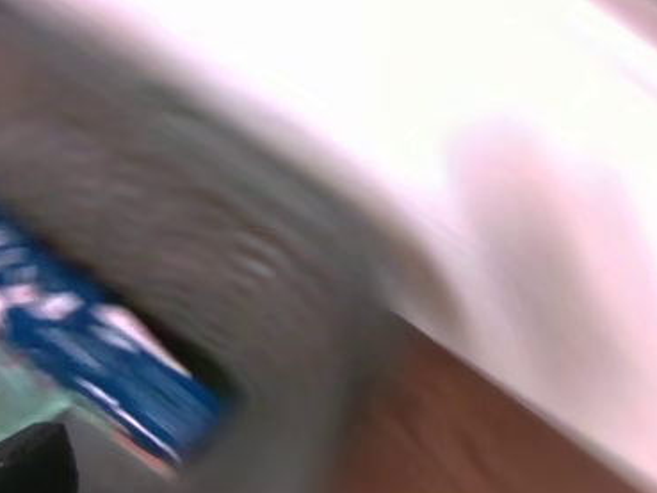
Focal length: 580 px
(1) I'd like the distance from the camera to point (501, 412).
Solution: Maybe 59 centimeters.
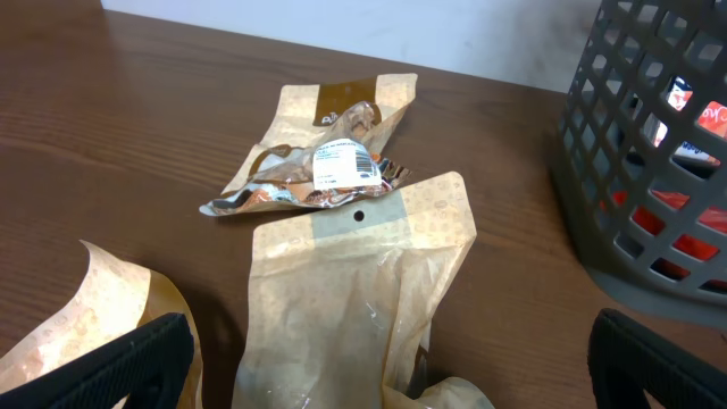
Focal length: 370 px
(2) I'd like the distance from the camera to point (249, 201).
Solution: Maybe 27 centimeters.
